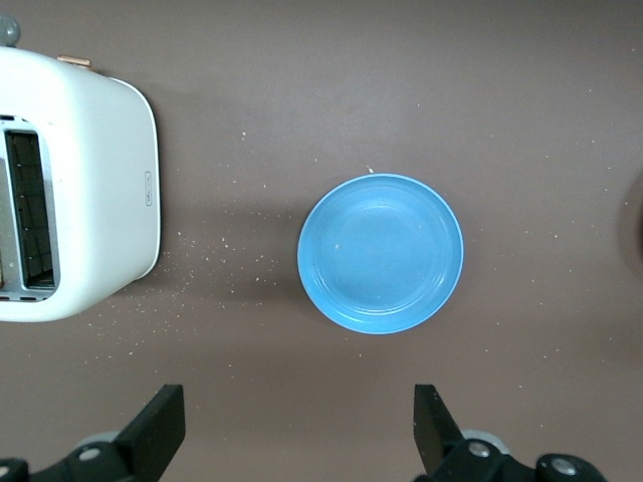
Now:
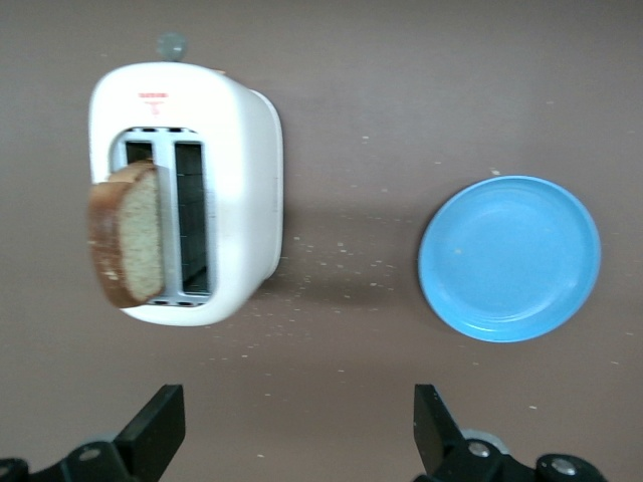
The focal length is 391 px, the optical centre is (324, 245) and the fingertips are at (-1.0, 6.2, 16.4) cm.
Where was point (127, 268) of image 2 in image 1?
out of view
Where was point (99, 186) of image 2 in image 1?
out of view
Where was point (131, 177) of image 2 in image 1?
out of view
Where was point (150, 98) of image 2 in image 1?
out of view
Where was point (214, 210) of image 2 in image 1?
[53, 202]
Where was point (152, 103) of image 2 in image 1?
out of view
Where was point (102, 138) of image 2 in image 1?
out of view
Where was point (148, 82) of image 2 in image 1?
out of view
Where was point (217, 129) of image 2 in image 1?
[51, 118]
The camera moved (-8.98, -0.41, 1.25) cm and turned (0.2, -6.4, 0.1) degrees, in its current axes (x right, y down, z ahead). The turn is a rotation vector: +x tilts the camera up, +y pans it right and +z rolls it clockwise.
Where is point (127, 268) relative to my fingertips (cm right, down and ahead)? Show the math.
Match in image 1: out of view, so can't triangulate
Depth ≈ 27.7 cm
Right of the camera = (x - centre x) × depth / focal length = (127 - 324) × 27.7 / 391 = -14.0 cm
Down from the camera = (y - centre y) × depth / focal length = (268 - 245) × 27.7 / 391 = 1.6 cm
Offset = (right, down, depth) - fingertips = (-14.0, 1.6, 27.7) - (-1.0, 6.2, 16.4) = (-13.0, -4.6, 11.3) cm
Between the fingers? no
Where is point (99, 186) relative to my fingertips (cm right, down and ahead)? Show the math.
Match in image 1: out of view, so can't triangulate
Depth ≈ 26.8 cm
Right of the camera ≈ -15.6 cm
Down from the camera ≈ -4.1 cm
Offset = (right, down, depth) - fingertips = (-15.6, -4.1, 26.8) - (-1.0, 6.2, 16.4) = (-14.6, -10.3, 10.4) cm
Between the fingers? no
